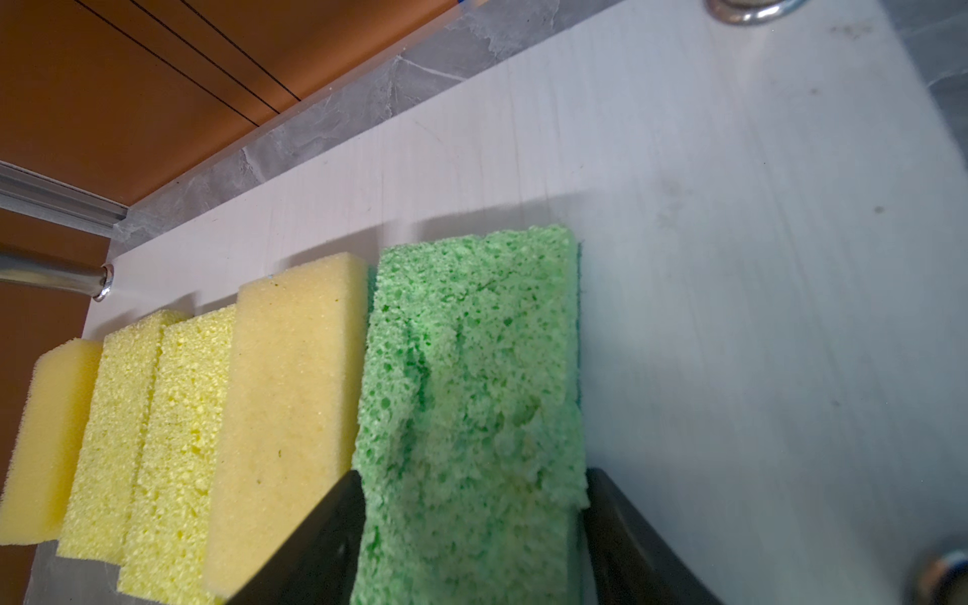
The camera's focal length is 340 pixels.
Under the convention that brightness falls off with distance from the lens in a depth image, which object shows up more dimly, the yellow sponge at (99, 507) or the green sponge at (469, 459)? the yellow sponge
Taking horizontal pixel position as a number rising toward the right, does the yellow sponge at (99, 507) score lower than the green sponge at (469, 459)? yes
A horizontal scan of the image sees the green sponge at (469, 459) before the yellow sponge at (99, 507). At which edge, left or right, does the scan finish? left
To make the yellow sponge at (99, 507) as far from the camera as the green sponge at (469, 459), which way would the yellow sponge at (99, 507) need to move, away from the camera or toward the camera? toward the camera
